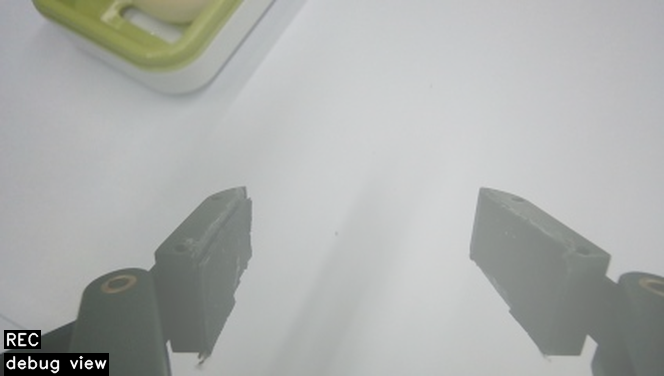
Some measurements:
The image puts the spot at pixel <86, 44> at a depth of 16.7 cm.
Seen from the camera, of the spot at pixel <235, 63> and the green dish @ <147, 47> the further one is the spot at pixel <235, 63>.
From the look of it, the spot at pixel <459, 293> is 15.9 cm from the camera.
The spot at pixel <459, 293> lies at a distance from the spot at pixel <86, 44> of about 21.8 cm.
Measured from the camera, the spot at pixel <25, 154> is 17.0 cm away.
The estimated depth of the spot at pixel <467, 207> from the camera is 17.0 cm.
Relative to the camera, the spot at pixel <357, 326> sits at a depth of 15.4 cm.
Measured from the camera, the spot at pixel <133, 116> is 17.7 cm away.
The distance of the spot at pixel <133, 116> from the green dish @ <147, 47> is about 4.1 cm.
